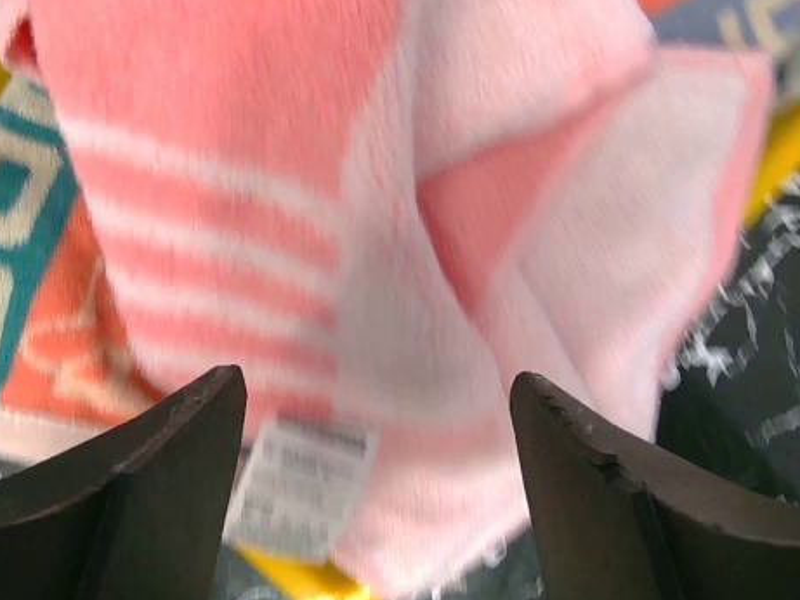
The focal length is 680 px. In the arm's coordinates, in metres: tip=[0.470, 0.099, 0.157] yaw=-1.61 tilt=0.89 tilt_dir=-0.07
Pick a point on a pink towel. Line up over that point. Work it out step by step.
Pink towel: pixel (396, 162)
Where the gripper would land: (375, 384)
Offset right in the picture ≈ 0.003 m
Offset up in the picture ≈ 0.050 m
Picture right, in the arm's axes = (cos(yaw), sin(yaw)) = (cos(-1.61), sin(-1.61)) = (-0.039, -0.999)
Picture up, in the arm's axes = (-sin(yaw), cos(yaw)) = (0.999, -0.039)
Move = offset right · picture right + offset up · picture up = 0.003 · (-0.039, -0.999) + 0.050 · (0.999, -0.039) = (0.050, -0.005) m
Target = tip + move = (0.470, 0.099) + (0.050, -0.005) = (0.520, 0.094) m
Length of the move = √(0.050² + (-0.005)²) = 0.050 m
Lined up before moving (within 0.02 m)? 0.050 ≥ 0.02, so no
